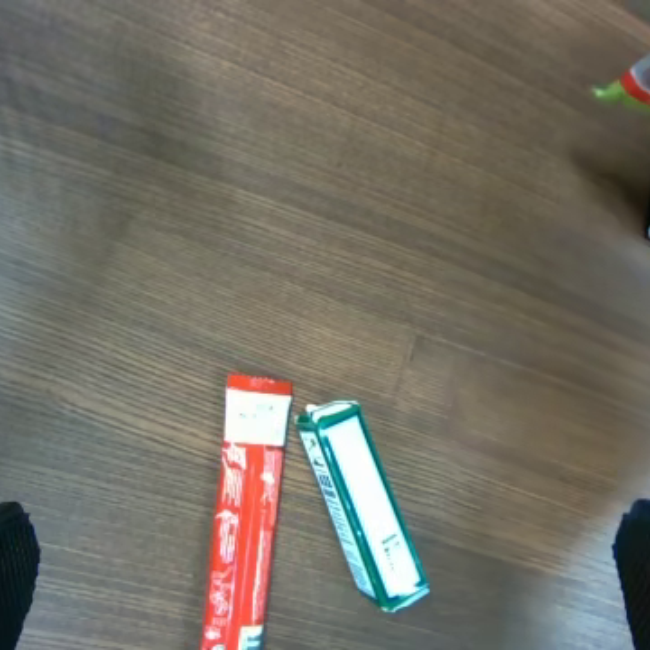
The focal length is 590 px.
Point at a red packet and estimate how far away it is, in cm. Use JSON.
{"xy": [259, 398], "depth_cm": 28.9}
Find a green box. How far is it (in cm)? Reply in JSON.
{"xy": [383, 558], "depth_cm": 26.8}
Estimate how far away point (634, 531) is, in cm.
9.1
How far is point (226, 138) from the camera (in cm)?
31.3
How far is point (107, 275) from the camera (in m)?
0.285
